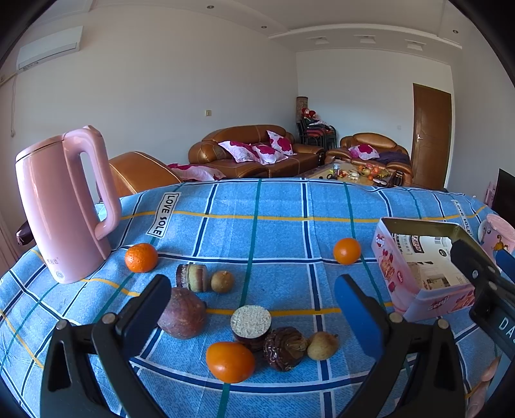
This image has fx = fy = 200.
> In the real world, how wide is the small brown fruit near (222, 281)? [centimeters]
2.6 centimeters
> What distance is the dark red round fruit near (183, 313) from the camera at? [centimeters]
13.8 centimeters
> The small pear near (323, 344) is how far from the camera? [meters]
0.122 meters
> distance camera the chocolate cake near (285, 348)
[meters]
0.120 meters
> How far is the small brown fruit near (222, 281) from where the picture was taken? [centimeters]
20.2 centimeters
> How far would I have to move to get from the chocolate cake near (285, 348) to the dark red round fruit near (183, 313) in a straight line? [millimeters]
83 millimeters
